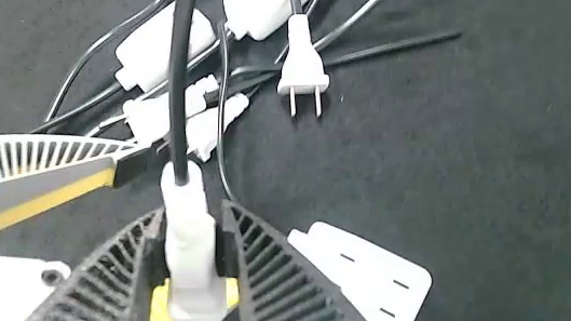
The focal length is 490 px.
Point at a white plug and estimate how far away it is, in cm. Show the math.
Position in the image: (199, 290)
Endpoints: (165, 246), (215, 243)
Size in pixels = sqrt((215 - 165)^2 + (246 - 243)^2) = 50 px
Physical size ≈ 1.2 cm
Depth = focal length * physical size / size in pixels = 490 * 1.2 / 50 = 11.8 cm
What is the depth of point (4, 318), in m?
0.112
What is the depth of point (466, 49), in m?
0.239
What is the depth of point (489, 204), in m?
0.208
